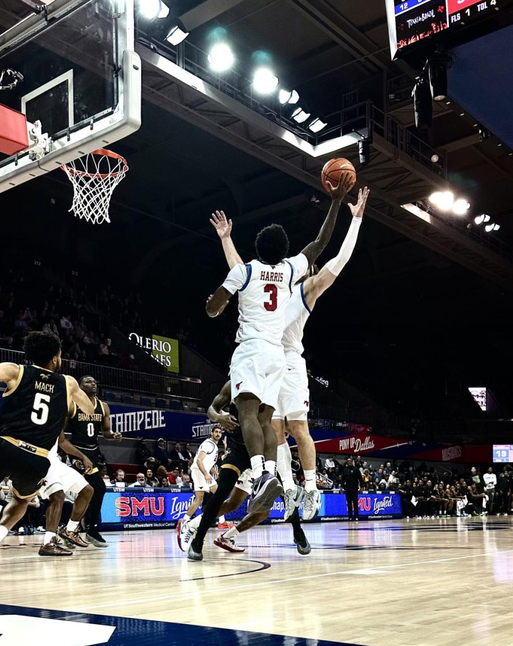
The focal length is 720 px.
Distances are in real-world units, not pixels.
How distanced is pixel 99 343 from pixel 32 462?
17491 mm

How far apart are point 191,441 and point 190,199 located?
8.44 m

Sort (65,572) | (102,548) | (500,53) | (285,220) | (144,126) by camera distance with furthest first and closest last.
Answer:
1. (285,220)
2. (144,126)
3. (102,548)
4. (500,53)
5. (65,572)

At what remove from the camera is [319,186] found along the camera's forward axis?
66.9ft

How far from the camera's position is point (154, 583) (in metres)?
4.35

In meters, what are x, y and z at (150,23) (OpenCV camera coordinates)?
(-2.04, -5.79, 13.86)

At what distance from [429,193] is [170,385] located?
988 cm

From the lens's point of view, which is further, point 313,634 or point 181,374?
point 181,374

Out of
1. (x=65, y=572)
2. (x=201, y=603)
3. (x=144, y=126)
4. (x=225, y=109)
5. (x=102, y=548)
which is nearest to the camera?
(x=201, y=603)

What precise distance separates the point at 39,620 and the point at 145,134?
18.9 metres

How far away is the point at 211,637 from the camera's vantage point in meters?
2.58

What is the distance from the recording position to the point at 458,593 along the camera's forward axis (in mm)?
3767

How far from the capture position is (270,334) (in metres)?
5.20

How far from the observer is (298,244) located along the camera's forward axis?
2693 centimetres

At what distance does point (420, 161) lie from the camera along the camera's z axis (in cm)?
2026

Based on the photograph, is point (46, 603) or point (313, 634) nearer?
point (313, 634)

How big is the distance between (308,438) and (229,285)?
1.75 metres

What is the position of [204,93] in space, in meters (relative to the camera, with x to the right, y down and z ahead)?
(-1.11, -4.92, 15.38)

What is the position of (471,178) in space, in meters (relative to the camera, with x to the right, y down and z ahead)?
(7.08, -4.74, 23.63)

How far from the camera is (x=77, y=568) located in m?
5.84

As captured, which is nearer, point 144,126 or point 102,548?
point 102,548

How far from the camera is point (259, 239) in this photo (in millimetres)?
5386

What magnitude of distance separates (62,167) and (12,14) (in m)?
3.57
